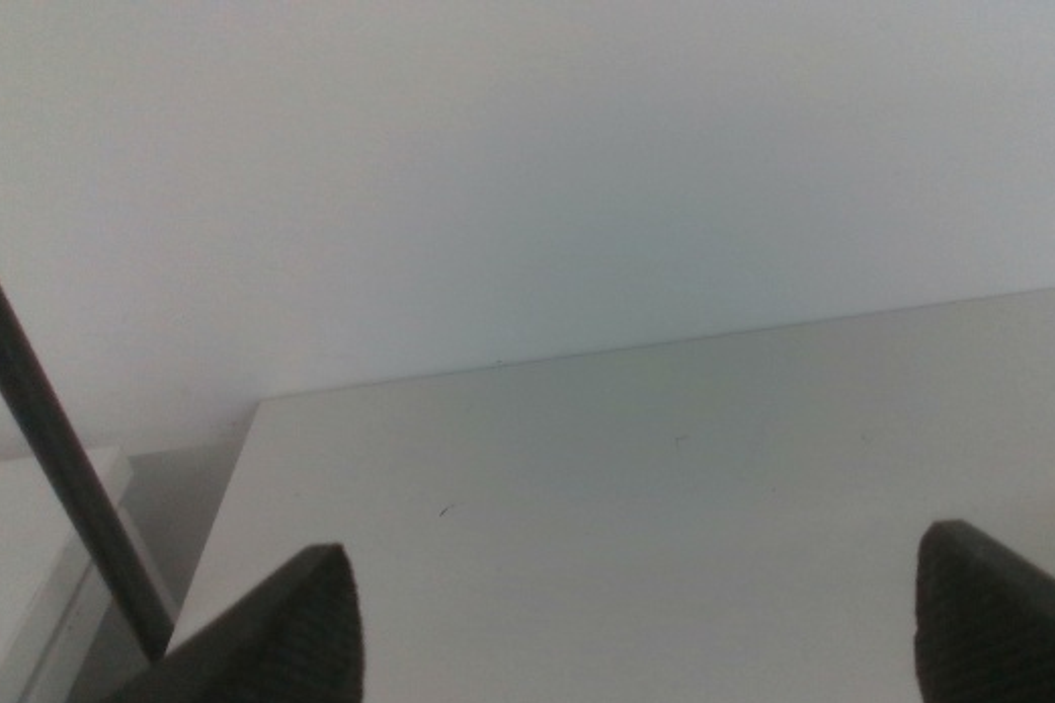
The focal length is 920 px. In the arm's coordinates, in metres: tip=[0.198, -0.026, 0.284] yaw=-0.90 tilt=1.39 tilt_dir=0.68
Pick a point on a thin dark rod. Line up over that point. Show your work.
Thin dark rod: at (59, 477)
Spot straight below the gripper: below the image
Error right in the image ≈ -0.273 m
Error up in the image ≈ 0.258 m
Image right, in the arm's axes = (cos(yaw), sin(yaw)) = (cos(-0.90), sin(-0.90)) = (0.622, -0.783)
Image up, in the arm's axes = (-sin(yaw), cos(yaw)) = (0.783, 0.622)
Move = error right × image right + error up × image up = -0.273 × (0.622, -0.783) + 0.258 × (0.783, 0.622) = (0.032, 0.374) m
Goal = tip + move = (0.198, -0.026) + (0.032, 0.374) = (0.230, 0.348) m
Length of the move = √(0.032² + 0.374²) = 0.375 m
Lined up already (within 0.02 m)? 0.375 ≥ 0.02, so no
